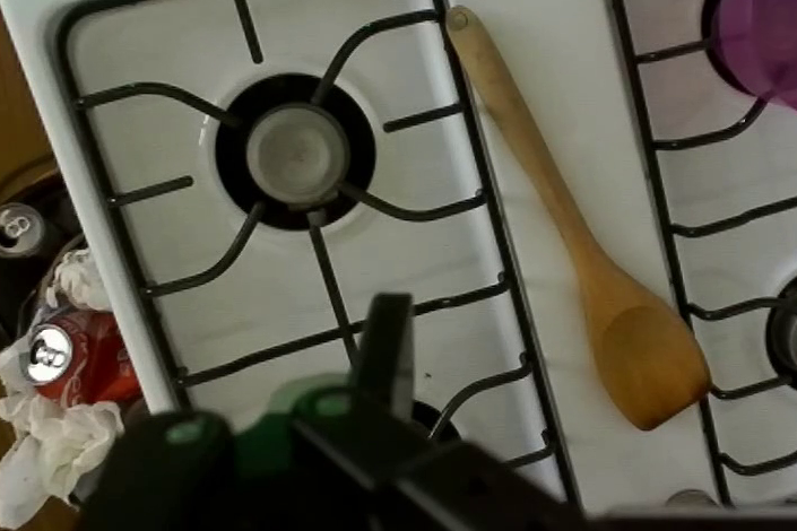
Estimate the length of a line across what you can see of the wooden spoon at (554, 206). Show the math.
True size ~ 29.9 cm
Endpoints: (446, 25), (678, 411)
Size in pixels = sqrt((678 - 446)**2 + (411 - 25)**2) = 450 px
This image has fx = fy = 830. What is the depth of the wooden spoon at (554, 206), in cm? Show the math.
Distance from the camera = focal length * true size / size in pixels = 830 * 29.9 / 450 = 55.1 cm
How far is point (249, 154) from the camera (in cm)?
51.9
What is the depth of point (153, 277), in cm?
52.6
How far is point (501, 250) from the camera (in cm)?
54.7
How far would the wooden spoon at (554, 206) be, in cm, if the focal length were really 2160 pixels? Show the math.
Distance from the camera = focal length * true size / size in pixels = 2160 * 29.9 / 450 = 143.5 cm
